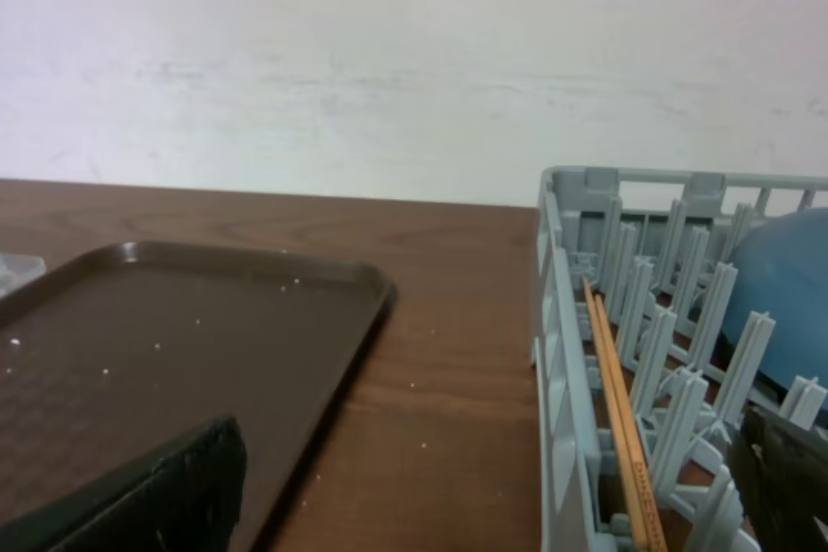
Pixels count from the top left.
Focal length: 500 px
The lateral shift required before the jaws line up with the brown tray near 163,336 is 246 mm left.
For the TCP to aim directly at the thin wooden chopstick near 626,473, the required in-plane correction is 77 mm right and 134 mm down.
